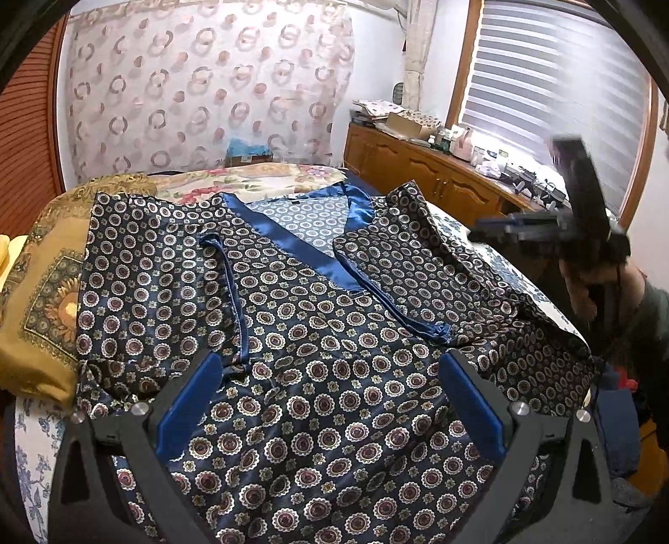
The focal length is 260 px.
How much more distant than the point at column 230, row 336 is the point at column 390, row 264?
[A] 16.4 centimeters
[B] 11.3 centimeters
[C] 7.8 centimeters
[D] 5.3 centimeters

[B]

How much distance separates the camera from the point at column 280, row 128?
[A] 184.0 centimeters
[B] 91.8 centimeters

[A]

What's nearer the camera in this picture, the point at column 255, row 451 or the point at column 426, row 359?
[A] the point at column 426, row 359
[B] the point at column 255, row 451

[B]

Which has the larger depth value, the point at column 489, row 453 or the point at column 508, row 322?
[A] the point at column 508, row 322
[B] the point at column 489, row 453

[A]

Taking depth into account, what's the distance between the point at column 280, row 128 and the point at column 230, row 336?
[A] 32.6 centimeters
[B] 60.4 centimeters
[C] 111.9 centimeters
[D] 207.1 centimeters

[D]

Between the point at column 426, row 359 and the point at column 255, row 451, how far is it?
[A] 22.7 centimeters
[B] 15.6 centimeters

[B]

